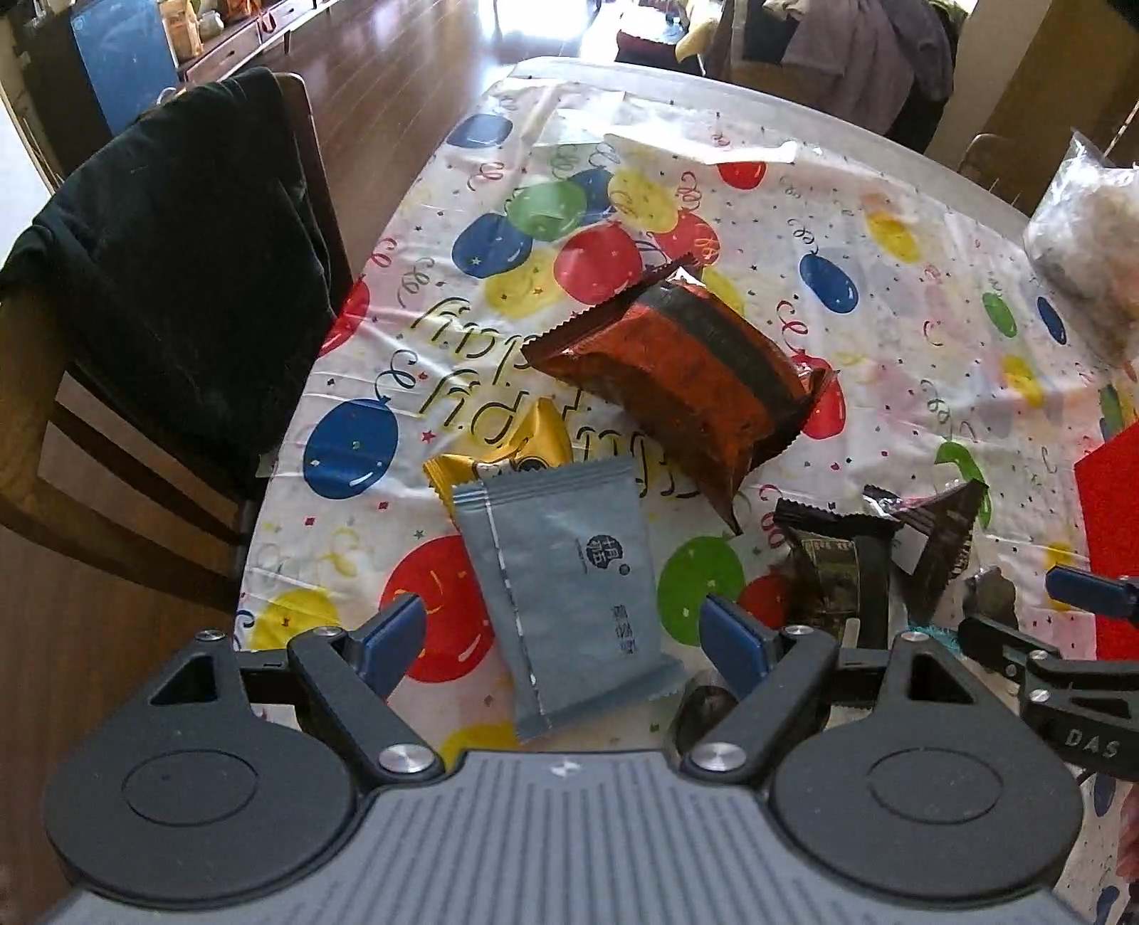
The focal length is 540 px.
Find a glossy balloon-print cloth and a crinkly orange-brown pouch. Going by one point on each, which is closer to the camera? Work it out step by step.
Glossy balloon-print cloth: at (888, 285), depth ≈ 28.0 cm
Crinkly orange-brown pouch: at (675, 378), depth ≈ 17.9 cm
Compare the depths: 17.9 < 28.0
Closer: crinkly orange-brown pouch
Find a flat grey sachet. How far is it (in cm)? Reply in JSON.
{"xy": [571, 591], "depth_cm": 16.6}
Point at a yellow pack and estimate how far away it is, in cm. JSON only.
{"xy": [512, 448], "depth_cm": 19.8}
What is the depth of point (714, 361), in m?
0.177
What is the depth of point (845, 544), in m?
0.178
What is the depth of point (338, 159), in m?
1.465
